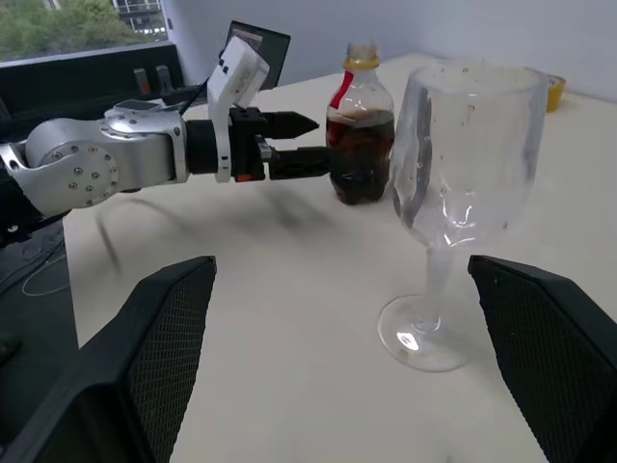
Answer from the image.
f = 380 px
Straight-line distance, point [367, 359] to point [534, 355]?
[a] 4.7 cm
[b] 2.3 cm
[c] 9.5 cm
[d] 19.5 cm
d
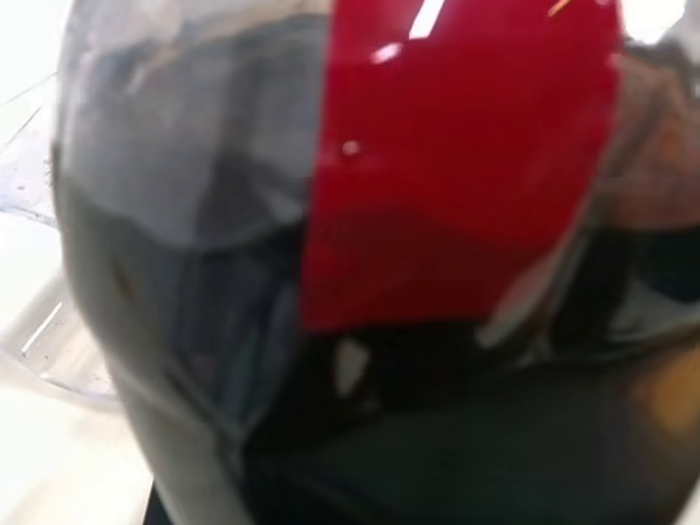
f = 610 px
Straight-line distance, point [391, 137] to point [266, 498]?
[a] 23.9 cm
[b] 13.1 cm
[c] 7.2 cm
c
